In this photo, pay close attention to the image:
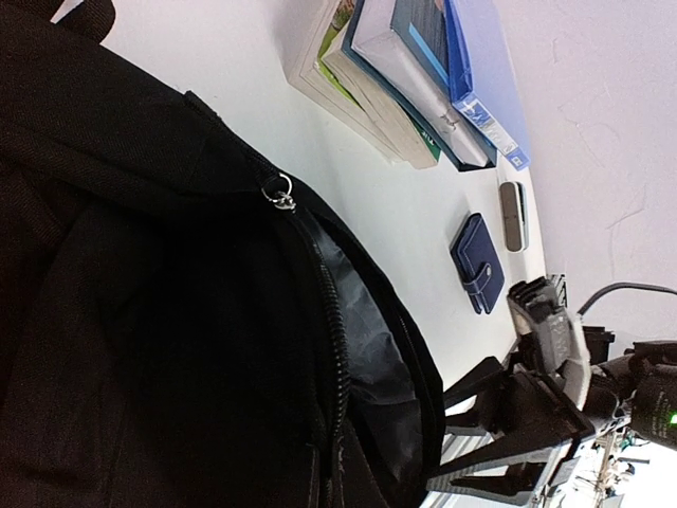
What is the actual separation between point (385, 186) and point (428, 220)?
71 millimetres

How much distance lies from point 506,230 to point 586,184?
0.835ft

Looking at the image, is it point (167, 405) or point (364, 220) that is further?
point (364, 220)

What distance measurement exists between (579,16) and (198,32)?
0.639m

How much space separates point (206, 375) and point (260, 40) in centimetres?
23.1

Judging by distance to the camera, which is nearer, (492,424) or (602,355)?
(492,424)

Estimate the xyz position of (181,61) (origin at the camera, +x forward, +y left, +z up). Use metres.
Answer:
(0.197, 0.095, 0.119)

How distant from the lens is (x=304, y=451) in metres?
0.073

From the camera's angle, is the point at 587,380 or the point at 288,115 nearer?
the point at 587,380

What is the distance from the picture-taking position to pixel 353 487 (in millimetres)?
60

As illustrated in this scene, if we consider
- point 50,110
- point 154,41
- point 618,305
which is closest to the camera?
point 50,110

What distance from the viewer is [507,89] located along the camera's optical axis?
0.297 metres

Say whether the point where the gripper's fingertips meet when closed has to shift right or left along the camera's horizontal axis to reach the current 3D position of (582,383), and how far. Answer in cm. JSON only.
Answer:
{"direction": "right", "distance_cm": 15.7}

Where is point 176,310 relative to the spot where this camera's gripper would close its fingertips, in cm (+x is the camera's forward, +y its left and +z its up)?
(4.2, 6.2, 2.6)

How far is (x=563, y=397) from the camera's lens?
17.7 cm

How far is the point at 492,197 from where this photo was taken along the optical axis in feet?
1.541

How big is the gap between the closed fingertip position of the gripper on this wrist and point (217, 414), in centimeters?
5.4

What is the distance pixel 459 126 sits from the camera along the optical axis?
0.260 metres

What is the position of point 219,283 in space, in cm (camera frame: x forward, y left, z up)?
(13.7, 4.3, -1.4)

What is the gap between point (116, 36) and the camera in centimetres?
16.8

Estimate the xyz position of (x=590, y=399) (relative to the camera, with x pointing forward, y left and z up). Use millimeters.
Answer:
(189, -181, -105)

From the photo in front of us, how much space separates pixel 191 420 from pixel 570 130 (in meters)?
0.713

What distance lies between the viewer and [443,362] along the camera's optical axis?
1.208 ft

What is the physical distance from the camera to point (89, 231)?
4.58 inches

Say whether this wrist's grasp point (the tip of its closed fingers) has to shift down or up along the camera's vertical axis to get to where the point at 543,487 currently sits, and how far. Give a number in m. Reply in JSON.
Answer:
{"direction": "down", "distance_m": 0.098}

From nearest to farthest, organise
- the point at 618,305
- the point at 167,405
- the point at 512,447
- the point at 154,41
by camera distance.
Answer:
the point at 167,405 → the point at 512,447 → the point at 154,41 → the point at 618,305

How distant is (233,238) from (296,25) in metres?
0.216
